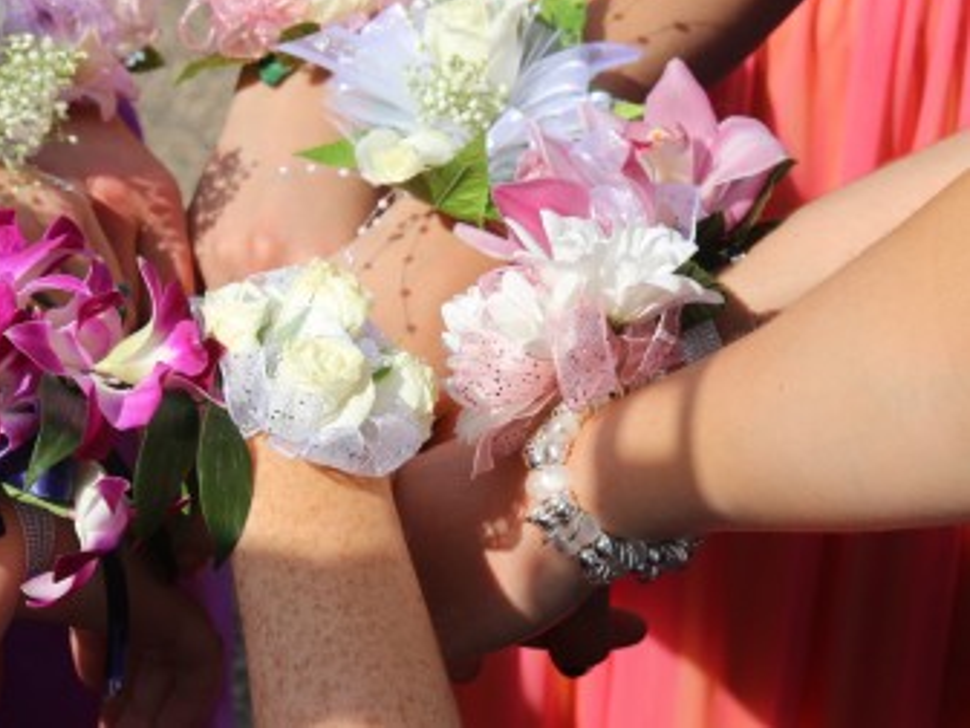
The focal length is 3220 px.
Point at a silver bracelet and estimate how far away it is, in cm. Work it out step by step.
Pixel: (584, 524)
Opposite edges: (526, 446), (648, 582)
Span in the image = √((648 − 526)² + (582 − 446)²) = 183 px
Actual span ≈ 5.8 cm
Depth = focal length × actual span / span in the image = 3220 × 5.8 / 183 = 102.1 cm
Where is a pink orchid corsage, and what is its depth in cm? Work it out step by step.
Pixel: (601, 258)
Opposite edges: (457, 431), (726, 119)
Span in the image = √((726 − 457)² + (431 − 119)²) = 412 px
Actual span ≈ 13.1 cm
Depth = focal length × actual span / span in the image = 3220 × 13.1 / 412 = 102.4 cm
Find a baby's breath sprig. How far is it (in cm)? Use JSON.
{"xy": [7, 99], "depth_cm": 106.8}
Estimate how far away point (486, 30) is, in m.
1.094
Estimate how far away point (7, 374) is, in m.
0.964
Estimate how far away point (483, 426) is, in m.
1.035
